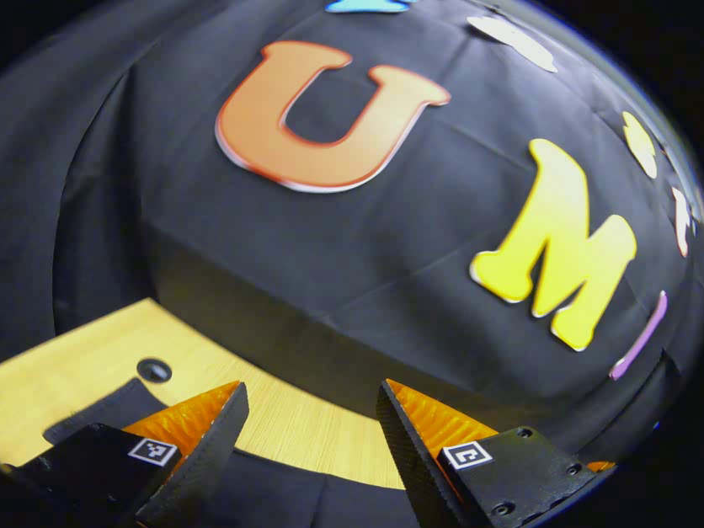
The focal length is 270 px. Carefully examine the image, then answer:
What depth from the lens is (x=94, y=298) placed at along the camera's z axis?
0.405 metres

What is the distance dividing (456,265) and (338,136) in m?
0.256

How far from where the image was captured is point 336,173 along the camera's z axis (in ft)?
1.121

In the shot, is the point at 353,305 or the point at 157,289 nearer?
the point at 353,305

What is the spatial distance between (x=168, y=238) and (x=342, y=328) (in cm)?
31.9

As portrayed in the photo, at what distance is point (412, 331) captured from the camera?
368 mm

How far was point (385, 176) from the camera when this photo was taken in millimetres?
340

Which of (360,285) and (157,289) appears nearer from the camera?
(360,285)

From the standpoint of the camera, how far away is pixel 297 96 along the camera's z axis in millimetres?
334

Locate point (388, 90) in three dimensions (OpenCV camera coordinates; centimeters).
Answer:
(6.5, -29.7, 32.6)

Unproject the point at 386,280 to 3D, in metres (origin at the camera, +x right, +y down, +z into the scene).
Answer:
(0.047, 0.024, 0.357)

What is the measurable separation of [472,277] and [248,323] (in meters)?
0.347

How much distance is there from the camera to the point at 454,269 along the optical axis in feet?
1.150

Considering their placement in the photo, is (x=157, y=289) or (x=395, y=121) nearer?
(x=395, y=121)

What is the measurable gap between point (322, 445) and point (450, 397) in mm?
238

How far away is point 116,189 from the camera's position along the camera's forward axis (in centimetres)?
35.0

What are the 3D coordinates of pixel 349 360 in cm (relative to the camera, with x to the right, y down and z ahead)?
(-0.1, 16.8, 38.8)

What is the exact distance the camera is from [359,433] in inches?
15.55

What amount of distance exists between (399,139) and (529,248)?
256 millimetres

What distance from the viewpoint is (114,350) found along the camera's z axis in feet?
0.880

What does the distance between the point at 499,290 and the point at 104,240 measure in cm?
73.0
